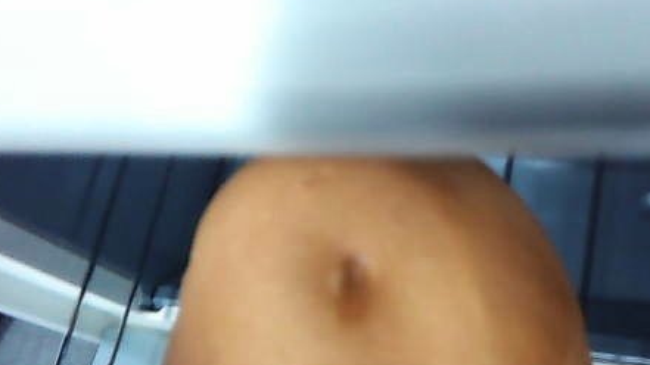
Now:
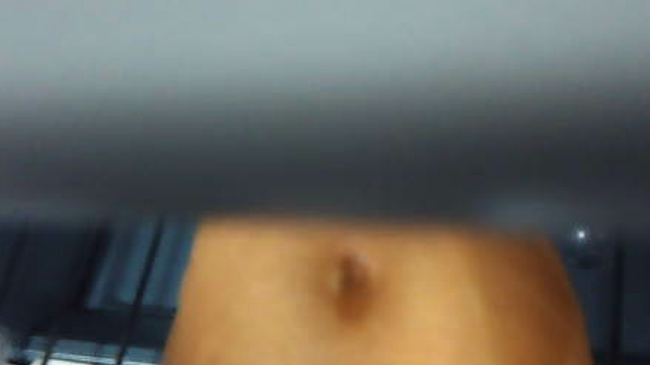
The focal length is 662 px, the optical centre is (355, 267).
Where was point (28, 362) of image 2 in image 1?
[157, 308]
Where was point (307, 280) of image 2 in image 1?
moved
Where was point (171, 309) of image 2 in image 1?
hidden
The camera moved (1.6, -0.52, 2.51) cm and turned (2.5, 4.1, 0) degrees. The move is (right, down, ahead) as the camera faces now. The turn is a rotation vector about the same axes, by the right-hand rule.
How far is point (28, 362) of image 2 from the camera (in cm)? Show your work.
Match in image 1: (157, 308)
Lens distortion: small
Without the rotation = (157, 308) rotated by (-2.5, -4.1, 0) degrees = (103, 338)
Shift in x = 103 − 28 = 75 px
Pixels from centre = 103 − 355 = -252 px
Depth = (focal length × move right − pixels from centre × move ahead) ÷ shift = (662 × 1.6 − (-252) × 2.51) ÷ 75 = (1059.2 − (-632.52)) ÷ 75 = 1691.72 ÷ 75 = 22.6 cm
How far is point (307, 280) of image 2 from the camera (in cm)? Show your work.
Match in image 1: it moved, so can't triangulate
Depth ≈ 7.6 cm
